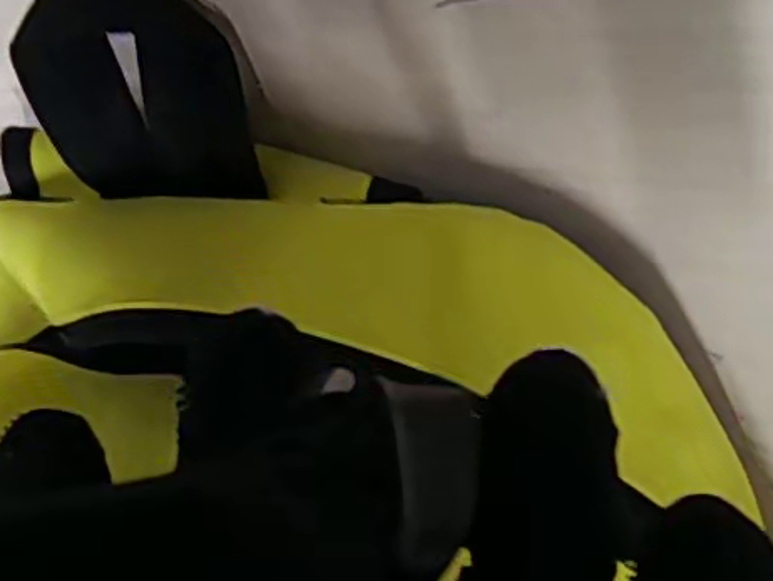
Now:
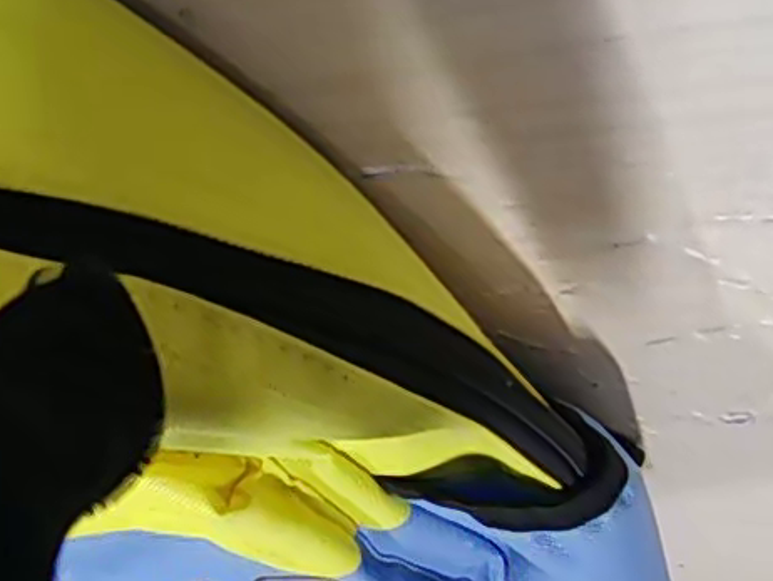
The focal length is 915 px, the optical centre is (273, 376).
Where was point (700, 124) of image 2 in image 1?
out of view
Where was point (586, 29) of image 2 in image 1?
out of view
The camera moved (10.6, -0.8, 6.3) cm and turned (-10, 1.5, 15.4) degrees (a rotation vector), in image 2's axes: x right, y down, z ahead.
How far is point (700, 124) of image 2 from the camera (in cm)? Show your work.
Same point in image 1: out of view, so can't triangulate
Depth ≈ 14.5 cm
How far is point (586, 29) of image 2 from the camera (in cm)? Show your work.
Same point in image 1: out of view, so can't triangulate
Depth ≈ 13.4 cm
